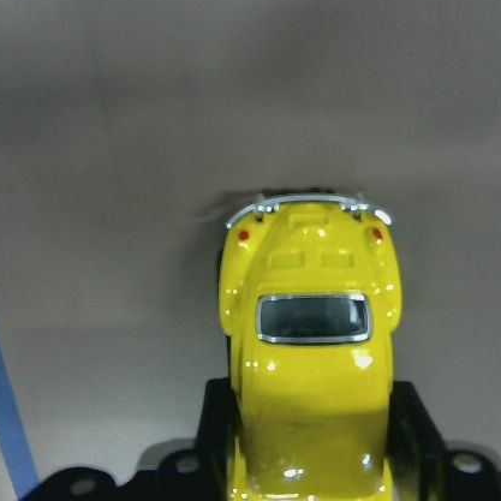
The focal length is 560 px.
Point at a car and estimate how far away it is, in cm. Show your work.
Location: (308, 266)
Opposite edges: (230, 346), (391, 346)
Span in pixels = 391 - 230 = 161 px
Real span: about 3.9 cm
Depth = focal length * real span / span in pixels = 560 * 3.9 / 161 = 13.6 cm
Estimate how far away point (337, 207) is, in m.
0.144
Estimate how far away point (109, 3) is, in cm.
12.9
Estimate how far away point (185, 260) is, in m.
0.156
